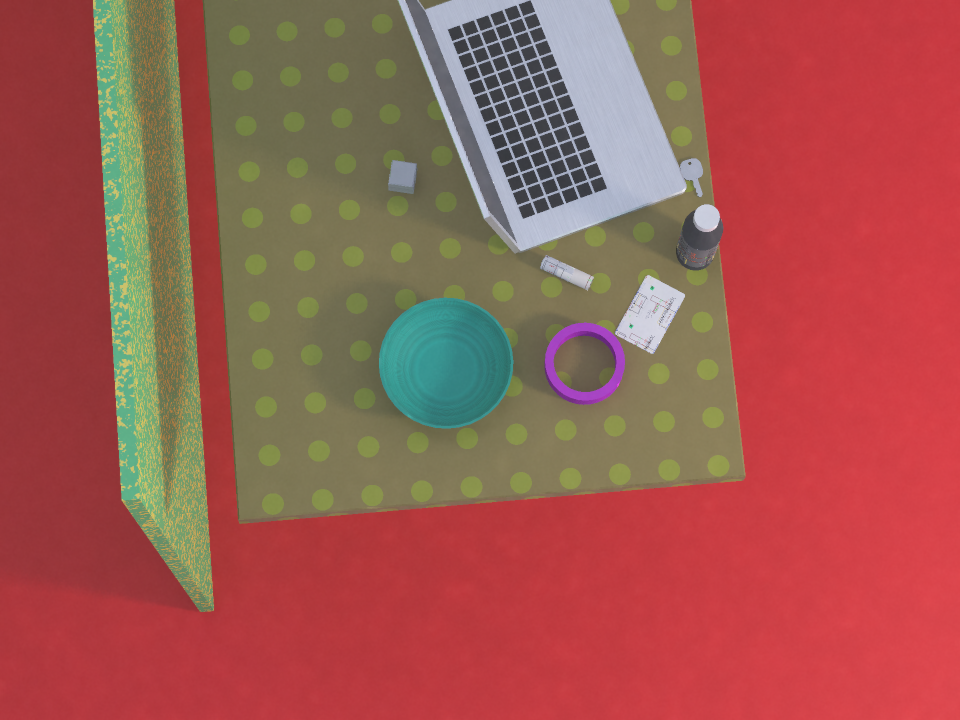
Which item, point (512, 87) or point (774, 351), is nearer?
point (512, 87)

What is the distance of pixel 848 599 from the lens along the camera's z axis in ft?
12.313

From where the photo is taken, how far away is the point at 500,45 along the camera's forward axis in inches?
126.85

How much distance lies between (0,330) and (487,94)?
0.998m

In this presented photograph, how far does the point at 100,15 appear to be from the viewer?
2.986m

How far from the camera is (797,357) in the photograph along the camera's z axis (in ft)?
12.585

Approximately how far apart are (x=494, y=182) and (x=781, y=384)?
0.816m

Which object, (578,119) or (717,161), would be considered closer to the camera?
(578,119)

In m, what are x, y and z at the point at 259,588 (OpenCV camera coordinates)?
(-0.320, 0.332, 3.748)

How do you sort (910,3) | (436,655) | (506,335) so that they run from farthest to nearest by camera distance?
1. (910,3)
2. (436,655)
3. (506,335)

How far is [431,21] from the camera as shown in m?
3.228

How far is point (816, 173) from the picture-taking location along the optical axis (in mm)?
3902

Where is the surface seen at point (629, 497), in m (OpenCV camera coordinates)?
(0.219, 0.202, 3.785)

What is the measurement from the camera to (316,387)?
10.272 feet

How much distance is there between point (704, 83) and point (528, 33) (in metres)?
0.762

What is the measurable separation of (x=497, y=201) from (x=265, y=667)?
933mm

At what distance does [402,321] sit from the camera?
311.7 centimetres
